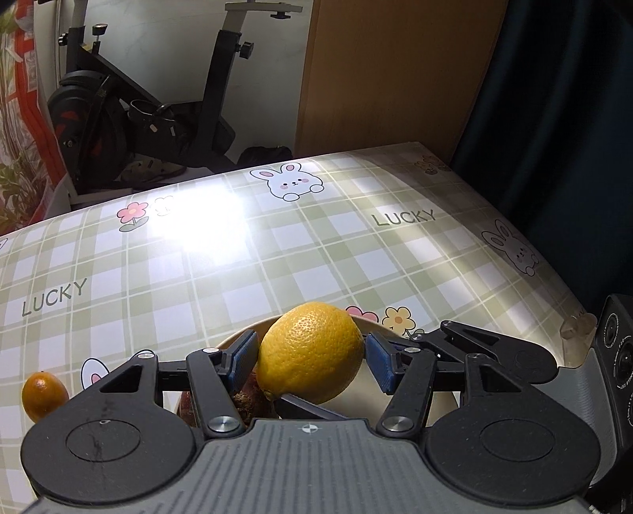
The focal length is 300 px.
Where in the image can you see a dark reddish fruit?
[247, 395]

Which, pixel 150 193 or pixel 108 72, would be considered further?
pixel 108 72

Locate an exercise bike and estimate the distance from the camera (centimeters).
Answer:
(118, 118), 75.7 centimeters

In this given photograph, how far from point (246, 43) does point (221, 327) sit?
759 millimetres

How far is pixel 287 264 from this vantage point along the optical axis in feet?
0.913

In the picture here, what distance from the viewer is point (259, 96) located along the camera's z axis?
1045mm

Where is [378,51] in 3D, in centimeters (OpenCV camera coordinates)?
(11.2, -35.3, 38.1)

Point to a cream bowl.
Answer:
[376,328]

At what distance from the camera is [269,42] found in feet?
2.829

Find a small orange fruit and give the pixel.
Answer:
[41, 397]

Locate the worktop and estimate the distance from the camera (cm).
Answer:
[197, 257], 27.1 cm

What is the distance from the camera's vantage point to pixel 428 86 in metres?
0.417

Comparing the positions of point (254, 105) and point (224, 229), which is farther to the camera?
point (254, 105)

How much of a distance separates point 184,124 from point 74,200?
1.889ft

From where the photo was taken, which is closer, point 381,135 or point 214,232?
point 214,232

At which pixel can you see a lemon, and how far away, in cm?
(310, 352), 13.6 cm

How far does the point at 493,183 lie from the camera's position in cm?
45.1

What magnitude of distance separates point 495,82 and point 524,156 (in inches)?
5.58

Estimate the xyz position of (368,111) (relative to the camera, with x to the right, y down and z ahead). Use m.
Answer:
(0.105, -0.279, 0.472)

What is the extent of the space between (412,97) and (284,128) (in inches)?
33.27

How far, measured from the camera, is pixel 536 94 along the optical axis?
0.308 metres

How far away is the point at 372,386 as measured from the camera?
20.4 cm

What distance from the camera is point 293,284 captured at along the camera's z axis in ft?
0.868
